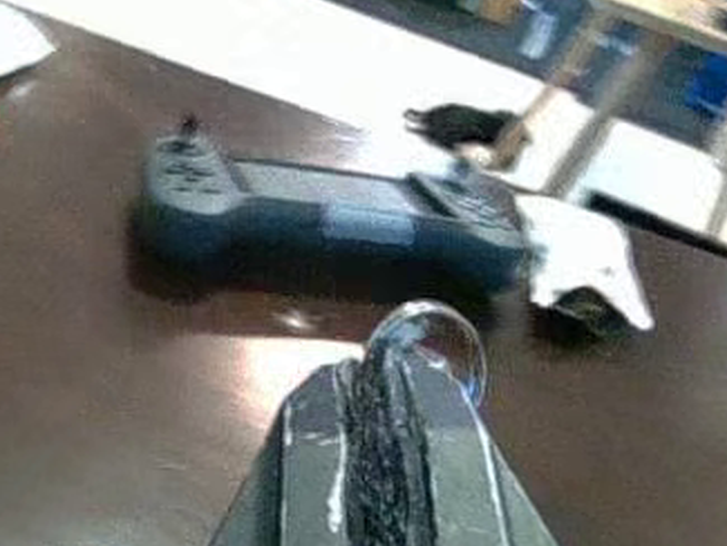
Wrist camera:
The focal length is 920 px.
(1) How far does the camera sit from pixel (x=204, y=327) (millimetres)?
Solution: Roughly 380 mm.
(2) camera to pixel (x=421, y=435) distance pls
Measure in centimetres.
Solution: Roughly 9.0 cm.
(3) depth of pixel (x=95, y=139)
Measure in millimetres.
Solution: Roughly 496 mm.
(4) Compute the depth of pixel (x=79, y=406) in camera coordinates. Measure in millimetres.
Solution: Roughly 314 mm.
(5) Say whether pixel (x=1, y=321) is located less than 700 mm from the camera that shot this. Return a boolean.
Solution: True
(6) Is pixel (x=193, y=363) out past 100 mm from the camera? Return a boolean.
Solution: True
